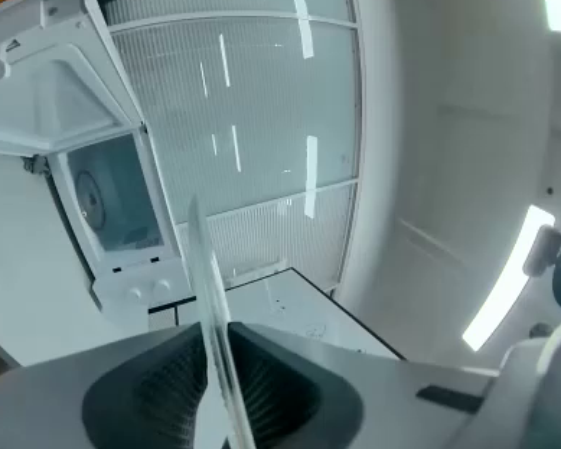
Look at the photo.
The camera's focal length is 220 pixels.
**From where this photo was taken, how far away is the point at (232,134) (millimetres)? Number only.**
1127

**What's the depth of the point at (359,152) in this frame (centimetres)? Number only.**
165.4

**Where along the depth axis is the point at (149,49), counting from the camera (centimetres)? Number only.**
72.5

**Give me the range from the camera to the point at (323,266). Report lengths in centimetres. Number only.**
199.1

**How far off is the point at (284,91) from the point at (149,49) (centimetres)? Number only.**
77.0

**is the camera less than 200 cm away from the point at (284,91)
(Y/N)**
Y.

